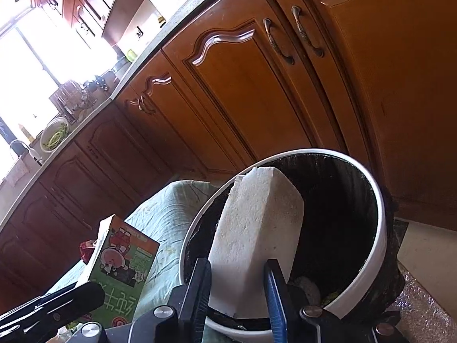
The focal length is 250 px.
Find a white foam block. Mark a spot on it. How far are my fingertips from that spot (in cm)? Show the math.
Where the fingertips would meet: pixel (237, 269), depth ~ 12.9 cm
White foam block: pixel (261, 217), depth ~ 12.7 cm
Ahead = object depth - fingertip depth = 12.7 - 12.9 = -0.2 cm
Right of the fingertips ~ 1.3 cm
Down from the fingertips ~ -2.9 cm
Straight-line distance = sqrt(ahead**2 + right**2 + down**2) = sqrt((-0.2)**2 + 1.3**2 + (-2.9)**2) = 3.2 cm
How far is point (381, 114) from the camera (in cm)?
40.0
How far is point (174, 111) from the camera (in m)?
0.961
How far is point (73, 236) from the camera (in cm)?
134.8
